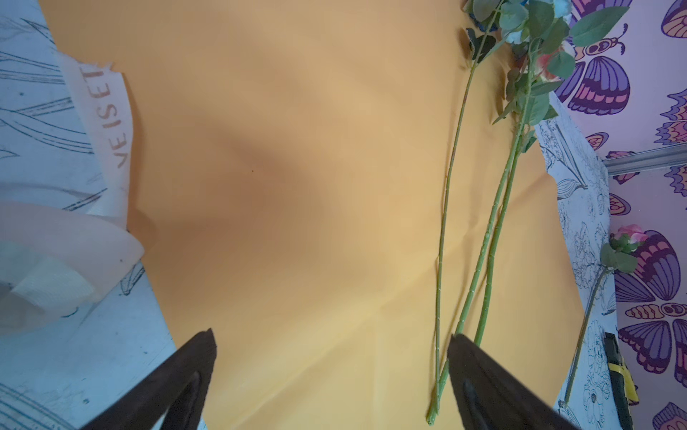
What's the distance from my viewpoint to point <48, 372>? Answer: Point <48, 372> sits 108 mm from the camera.
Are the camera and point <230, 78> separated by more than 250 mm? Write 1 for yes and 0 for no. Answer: 0
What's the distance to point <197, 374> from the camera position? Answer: The depth of point <197, 374> is 84 mm.
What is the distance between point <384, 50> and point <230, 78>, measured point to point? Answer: Point <230, 78> lies at a distance from point <384, 50> of about 162 mm.
